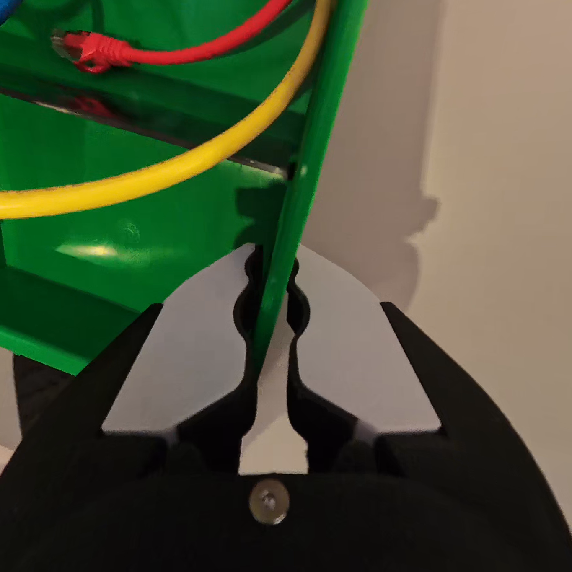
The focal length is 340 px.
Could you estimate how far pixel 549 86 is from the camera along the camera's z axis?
0.448ft

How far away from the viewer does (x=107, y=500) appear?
5.2 cm

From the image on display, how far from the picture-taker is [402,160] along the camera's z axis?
0.158 metres

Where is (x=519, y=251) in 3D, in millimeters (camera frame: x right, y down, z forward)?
(112, -18, 167)

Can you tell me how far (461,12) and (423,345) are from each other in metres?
0.137

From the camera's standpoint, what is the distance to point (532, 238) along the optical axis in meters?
0.163

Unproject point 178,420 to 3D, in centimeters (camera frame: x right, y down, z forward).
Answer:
(-2.1, 2.6, 6.6)

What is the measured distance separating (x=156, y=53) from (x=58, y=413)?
5.56 inches

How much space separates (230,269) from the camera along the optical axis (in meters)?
0.110

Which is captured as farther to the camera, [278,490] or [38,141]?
[38,141]

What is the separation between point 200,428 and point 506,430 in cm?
5.8

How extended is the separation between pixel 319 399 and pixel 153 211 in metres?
0.156

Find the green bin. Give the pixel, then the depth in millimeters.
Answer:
(312, 169), 85 millimeters

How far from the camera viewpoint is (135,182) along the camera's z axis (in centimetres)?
7.4

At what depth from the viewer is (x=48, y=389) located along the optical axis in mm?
253

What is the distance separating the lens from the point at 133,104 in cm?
14.3
